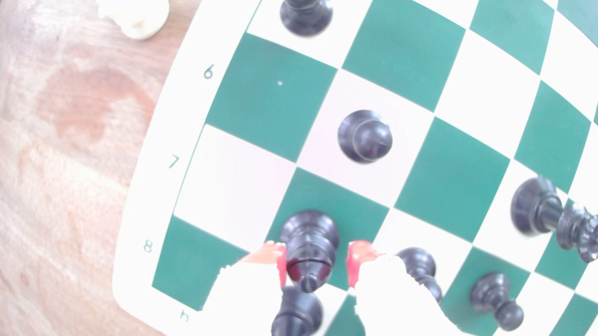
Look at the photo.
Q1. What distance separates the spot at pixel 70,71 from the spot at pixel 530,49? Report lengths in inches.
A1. about 8 in

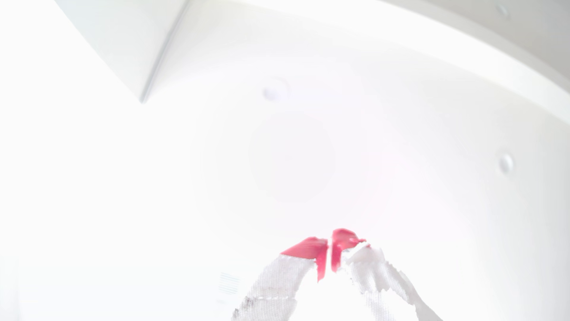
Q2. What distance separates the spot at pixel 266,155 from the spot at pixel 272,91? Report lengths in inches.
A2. about 2 in

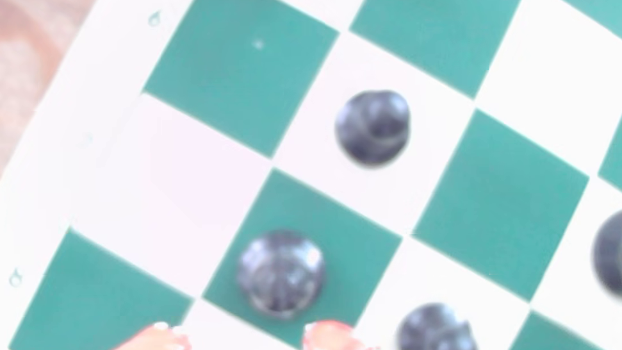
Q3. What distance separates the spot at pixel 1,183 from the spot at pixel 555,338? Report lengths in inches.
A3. about 6 in

